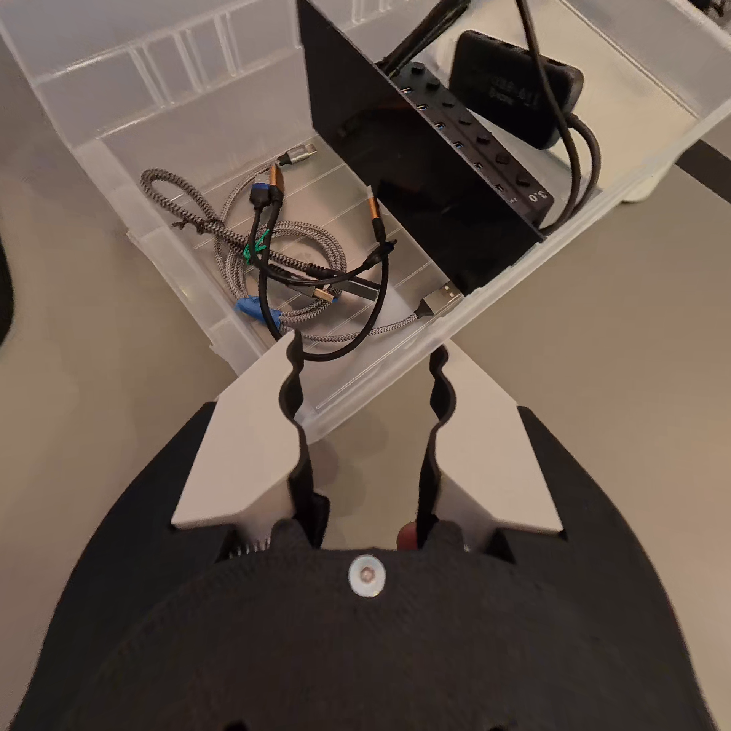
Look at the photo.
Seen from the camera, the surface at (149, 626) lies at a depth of 4.4 centimeters.
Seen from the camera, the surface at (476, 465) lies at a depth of 7.3 centimeters.
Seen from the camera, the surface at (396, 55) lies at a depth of 18.5 centimeters.
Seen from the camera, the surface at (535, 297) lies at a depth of 22.7 centimeters.
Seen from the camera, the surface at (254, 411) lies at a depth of 8.7 centimeters.
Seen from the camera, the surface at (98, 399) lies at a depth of 18.1 centimeters.
